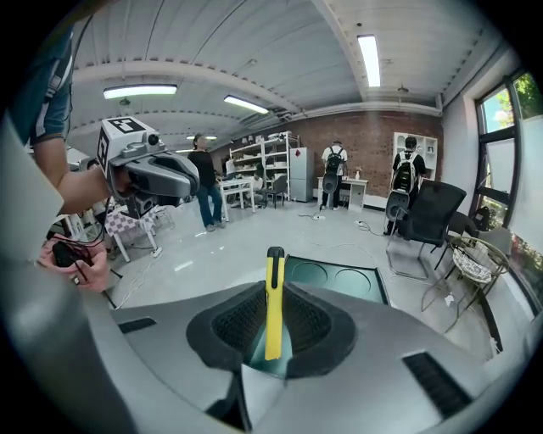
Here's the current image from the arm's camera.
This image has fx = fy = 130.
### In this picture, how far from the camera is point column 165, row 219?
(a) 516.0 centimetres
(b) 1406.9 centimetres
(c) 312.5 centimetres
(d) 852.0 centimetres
c

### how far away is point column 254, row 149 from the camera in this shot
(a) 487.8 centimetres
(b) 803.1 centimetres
a

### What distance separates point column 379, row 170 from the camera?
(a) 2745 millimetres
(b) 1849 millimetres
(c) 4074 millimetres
a

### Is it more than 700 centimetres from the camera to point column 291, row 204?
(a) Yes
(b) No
b

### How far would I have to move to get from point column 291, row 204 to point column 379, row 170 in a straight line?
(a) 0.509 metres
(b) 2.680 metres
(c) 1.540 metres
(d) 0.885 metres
b

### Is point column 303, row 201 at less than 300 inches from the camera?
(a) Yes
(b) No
a

